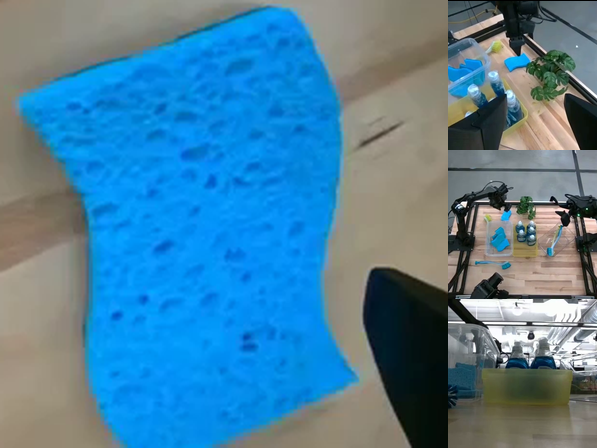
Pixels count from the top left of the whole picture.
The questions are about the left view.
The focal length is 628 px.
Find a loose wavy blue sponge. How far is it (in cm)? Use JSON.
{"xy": [207, 224], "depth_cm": 14.3}
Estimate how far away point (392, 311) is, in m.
0.10
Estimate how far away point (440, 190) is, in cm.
17.5
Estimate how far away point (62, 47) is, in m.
0.14
